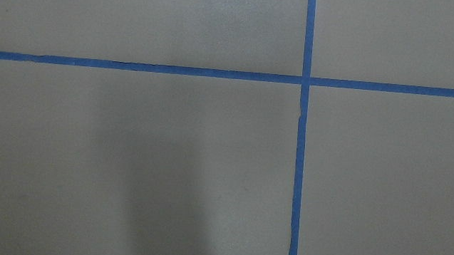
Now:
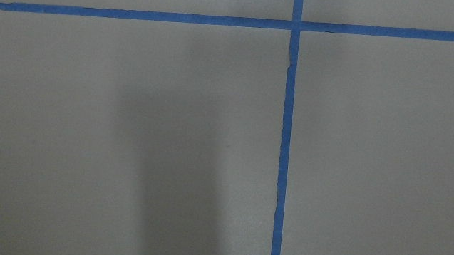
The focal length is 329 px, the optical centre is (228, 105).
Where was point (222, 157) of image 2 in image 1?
[240, 200]
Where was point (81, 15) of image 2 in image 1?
[110, 68]
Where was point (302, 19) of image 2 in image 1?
[311, 75]
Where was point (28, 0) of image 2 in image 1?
[59, 53]
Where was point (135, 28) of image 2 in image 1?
[160, 81]
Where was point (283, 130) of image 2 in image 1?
[295, 174]
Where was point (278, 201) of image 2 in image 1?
[292, 240]
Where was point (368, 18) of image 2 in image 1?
[367, 75]
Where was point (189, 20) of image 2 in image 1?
[211, 74]
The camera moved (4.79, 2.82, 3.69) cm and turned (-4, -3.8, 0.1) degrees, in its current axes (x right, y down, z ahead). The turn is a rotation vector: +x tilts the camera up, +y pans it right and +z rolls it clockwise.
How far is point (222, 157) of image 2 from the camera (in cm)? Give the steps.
In image 1: (240, 200)
Lens distortion: small
Without the rotation = (240, 200) rotated by (4, 3.8, -0.1) degrees = (262, 176)
Shift in x = 262 - 222 = 40 px
Pixels from centre = 262 - 228 = 34 px
Depth = (focal length × move right - pixels from centre × move ahead) / shift = (329 × 4.79 - 34 × 3.69) / 40 = (1575.91 - 125.46) / 40 = 1450.45 / 40 = 36.3 cm
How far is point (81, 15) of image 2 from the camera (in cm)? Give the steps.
In image 1: (110, 68)
Lens distortion: small
Without the rotation = (110, 68) rotated by (4, 3.8, -0.1) degrees = (133, 46)
Shift in x = 133 - 81 = 52 px
Pixels from centre = 133 - 228 = -95 px
Depth = (focal length × move right - pixels from centre × move ahead) / shift = (329 × 4.79 - (-95) × 3.69) / 52 = (1575.91 - (-350.55)) / 52 = 1926.46 / 52 = 37.0 cm
